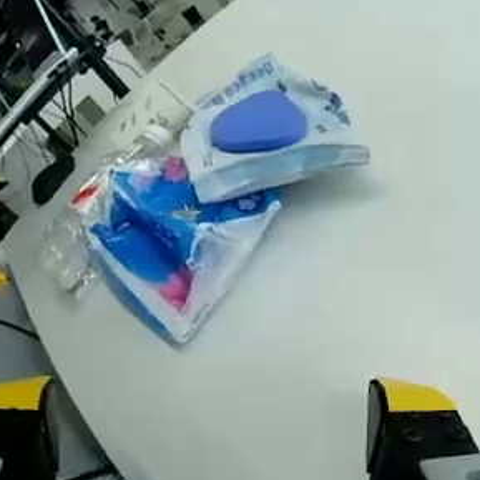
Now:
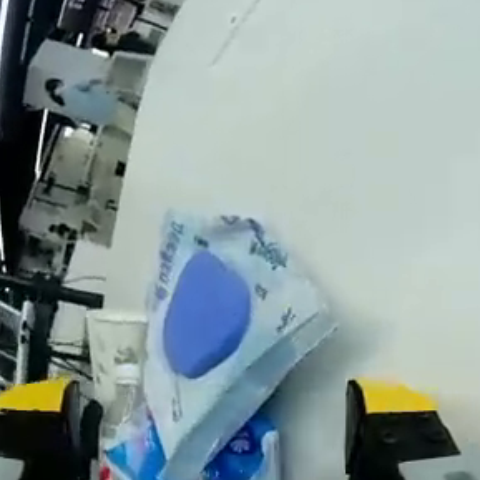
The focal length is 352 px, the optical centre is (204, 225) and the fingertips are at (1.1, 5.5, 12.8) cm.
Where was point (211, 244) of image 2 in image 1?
[289, 92]
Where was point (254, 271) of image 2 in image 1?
[321, 119]
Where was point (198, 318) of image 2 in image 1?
[251, 123]
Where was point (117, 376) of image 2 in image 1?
[144, 130]
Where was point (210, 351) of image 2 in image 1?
[254, 140]
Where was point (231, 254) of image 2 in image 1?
[305, 104]
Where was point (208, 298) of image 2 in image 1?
[266, 117]
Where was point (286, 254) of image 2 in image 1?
[350, 123]
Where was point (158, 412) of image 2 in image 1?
[189, 158]
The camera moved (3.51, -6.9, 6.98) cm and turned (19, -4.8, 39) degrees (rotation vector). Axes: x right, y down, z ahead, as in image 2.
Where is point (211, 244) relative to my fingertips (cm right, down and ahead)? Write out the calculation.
Same point in image 1: (289, 92)
Lens distortion: too large to triangulate
Depth ≈ 25.2 cm
Right of the camera = (x - centre x) * depth / focal length = (211 - 204) * 25.2 / 352 = 0.5 cm
Down from the camera = (y - centre y) * depth / focal length = (244 - 225) * 25.2 / 352 = 1.4 cm
From the fingertips = (right, down, depth) - fingertips = (0.5, 1.4, 25.2) - (1.1, 5.5, 12.8) = (-0.6, -4.1, 12.4) cm
Would the fingertips close on that exact spot? no
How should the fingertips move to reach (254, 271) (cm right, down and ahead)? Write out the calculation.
Same point in image 1: (321, 119)
Lens distortion: too large to triangulate
Depth ≈ 18.4 cm
Right of the camera = (x - centre x) * depth / focal length = (254 - 204) * 18.4 / 352 = 2.6 cm
Down from the camera = (y - centre y) * depth / focal length = (271 - 225) * 18.4 / 352 = 2.4 cm
From the fingertips = (right, down, depth) - fingertips = (2.6, 2.4, 18.4) - (1.1, 5.5, 12.8) = (1.5, -3.1, 5.6) cm
Would the fingertips close on that exact spot? no
